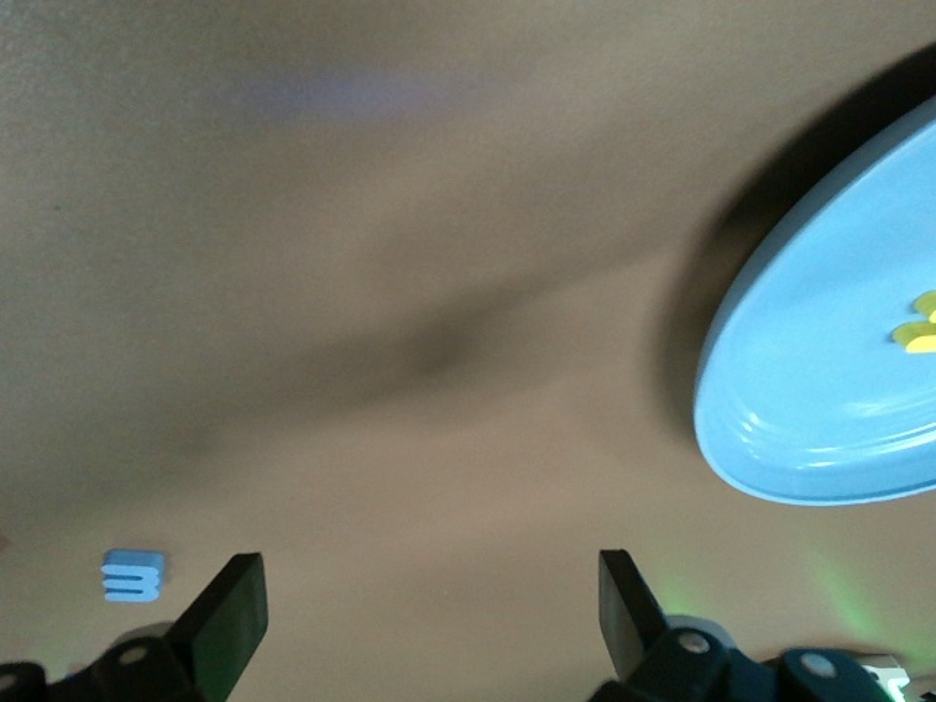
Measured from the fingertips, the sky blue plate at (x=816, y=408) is 17.4 centimeters away.
